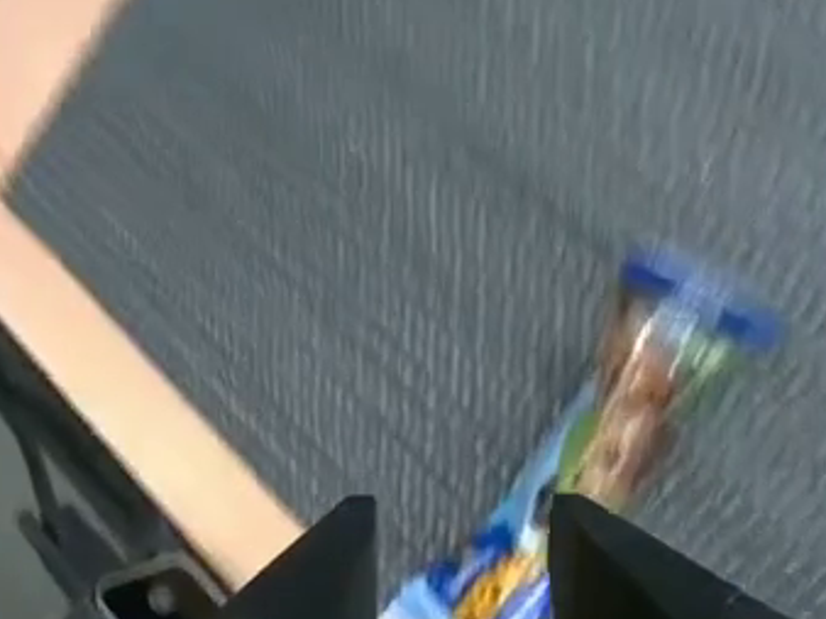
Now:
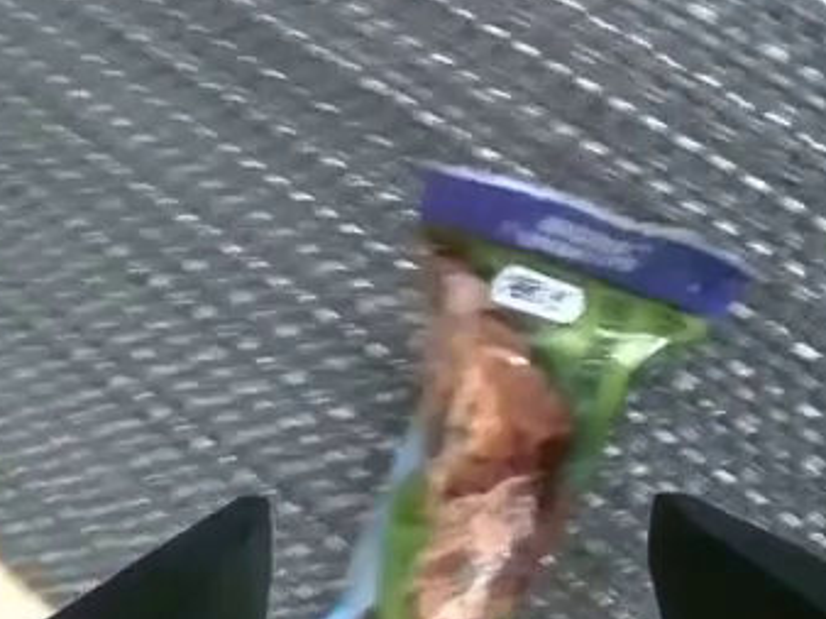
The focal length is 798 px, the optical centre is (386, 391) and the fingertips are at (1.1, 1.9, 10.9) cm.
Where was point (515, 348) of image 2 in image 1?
[658, 348]
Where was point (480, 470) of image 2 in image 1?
[629, 406]
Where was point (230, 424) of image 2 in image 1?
[435, 369]
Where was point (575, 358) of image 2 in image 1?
[688, 358]
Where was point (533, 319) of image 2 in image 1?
[671, 335]
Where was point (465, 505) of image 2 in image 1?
[619, 423]
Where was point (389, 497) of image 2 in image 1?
[574, 413]
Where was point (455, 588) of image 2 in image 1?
[604, 470]
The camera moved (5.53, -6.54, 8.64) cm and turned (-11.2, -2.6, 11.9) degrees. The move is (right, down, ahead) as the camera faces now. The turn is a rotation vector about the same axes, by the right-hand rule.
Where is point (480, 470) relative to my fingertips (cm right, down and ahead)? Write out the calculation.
Same point in image 1: (629, 406)
Lens distortion: small
Without the rotation = (629, 406) rotated by (11.2, 2.6, -11.9) degrees = (656, 192)
Parallax in y = 192 − 470 = -278 px
Pixels from centre = 192 − 391 = -199 px
Depth = (focal length × move down − pixels from centre × move ahead) ÷ parallax = (798 × (-6.54) − (-199) × 8.64) ÷ (-278) = (-5218.92 − (-1719.36)) ÷ (-278) = -3499.56 ÷ (-278) = 12.6 cm
Right of the camera = (x − centre x) × depth ÷ focal length = (480 − 386) × 12.6 ÷ 798 = 1.5 cm
Down from the camera = (y − centre y) × depth ÷ focal length = (470 − 391) × 12.6 ÷ 798 = 1.2 cm
From the fingertips = (right, down, depth) − fingertips = (1.5, 1.2, 12.6) − (1.1, 1.9, 10.9) = (0.4, -0.7, 1.7) cm
If I closed now, would that point be between the fingertips? no
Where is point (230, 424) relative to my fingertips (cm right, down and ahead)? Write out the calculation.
Same point in image 1: (435, 369)
Lens distortion: small
Without the rotation = (435, 369) rotated by (11.2, 2.6, -11.9) degrees = (451, 197)
Parallax in y = 197 − 424 = -227 px
Pixels from centre = 197 − 391 = -194 px
Depth = (focal length × move down − pixels from centre × move ahead) ÷ parallax = (798 × (-6.54) − (-194) × 8.64) ÷ (-227) = (-5218.92 − (-1676.16)) ÷ (-227) = -3542.76 ÷ (-227) = 15.6 cm
Right of the camera = (x − centre x) × depth ÷ focal length = (230 − 386) × 15.6 ÷ 798 = -3.0 cm
Down from the camera = (y − centre y) × depth ÷ focal length = (424 − 391) × 15.6 ÷ 798 = 0.6 cm
From the fingertips = (right, down, depth) − fingertips = (-3.0, 0.6, 15.6) − (1.1, 1.9, 10.9) = (-4.1, -1.3, 4.7) cm
If I closed now, would that point be between the fingertips? no
